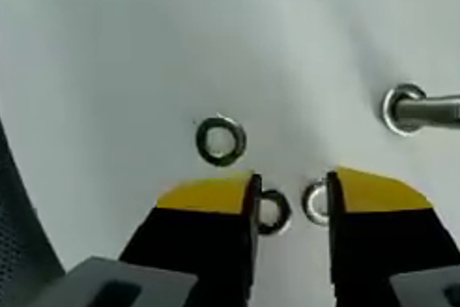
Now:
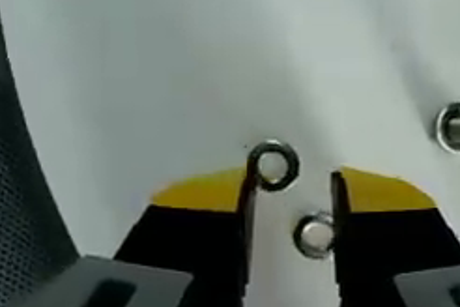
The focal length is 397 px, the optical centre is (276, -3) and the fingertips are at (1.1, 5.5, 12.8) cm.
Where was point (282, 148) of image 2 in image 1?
[229, 124]
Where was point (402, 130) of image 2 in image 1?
[353, 112]
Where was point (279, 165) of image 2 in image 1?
[227, 141]
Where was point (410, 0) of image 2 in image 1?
out of view
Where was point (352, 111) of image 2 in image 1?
[301, 91]
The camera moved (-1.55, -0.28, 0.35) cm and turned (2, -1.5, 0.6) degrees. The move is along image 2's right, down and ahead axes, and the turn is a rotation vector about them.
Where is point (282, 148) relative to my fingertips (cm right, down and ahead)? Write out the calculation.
Match in image 1: (229, 124)
Lens distortion: small
Without the rotation = (229, 124) rotated by (-2, 1.5, -0.6) degrees = (240, 140)
Disparity in x = 240 - 282 = -42 px
Pixels from centre = 240 - 276 = -36 px
Depth = (focal length × move right - pixels from centre × move ahead) / disparity = (397 × (-1.55) - (-36) × 0.35) / (-42) = (-615.35 - (-12.6)) / (-42) = -602.75 / (-42) = 14.4 cm
Right of the camera ≈ 0.2 cm
Down from the camera ≈ 5.7 cm
From the fingertips = (right, down, depth) - fingertips = (0.2, 5.7, 14.4) - (1.1, 5.5, 12.8) = (-0.9, 0.2, 1.6) cm
If I closed now, would that point be between the fingertips? no
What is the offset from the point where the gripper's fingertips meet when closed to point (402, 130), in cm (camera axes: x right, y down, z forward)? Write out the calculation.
Match in image 1: (353, 112)
Lens distortion: too large to triangulate
Estimated depth ≈ 14.1 cm
Right of the camera ≈ 4.9 cm
Down from the camera ≈ 5.1 cm
From the fingertips = (right, down, depth) - fingertips = (4.9, 5.1, 14.1) - (1.1, 5.5, 12.8) = (3.8, -0.4, 1.3) cm
If I closed now, would that point be between the fingertips? maybe
